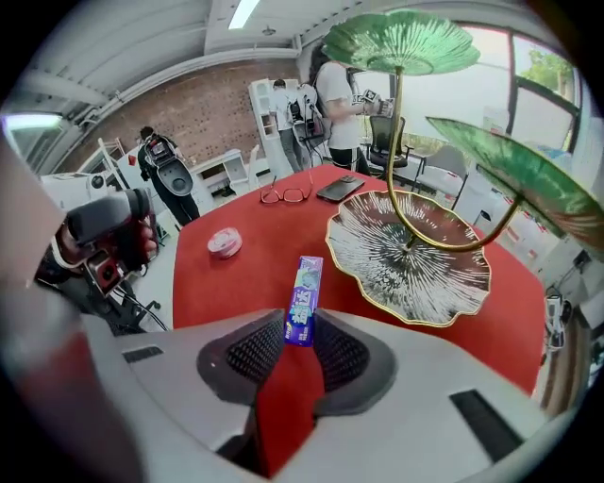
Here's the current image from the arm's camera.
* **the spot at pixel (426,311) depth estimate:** 0.110 metres.
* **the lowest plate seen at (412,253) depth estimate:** 0.187 metres.
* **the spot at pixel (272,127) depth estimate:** 2.570 metres.
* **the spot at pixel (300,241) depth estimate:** 0.269 metres.
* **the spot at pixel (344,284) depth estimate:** 0.194 metres.
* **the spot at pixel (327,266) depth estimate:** 0.220 metres.
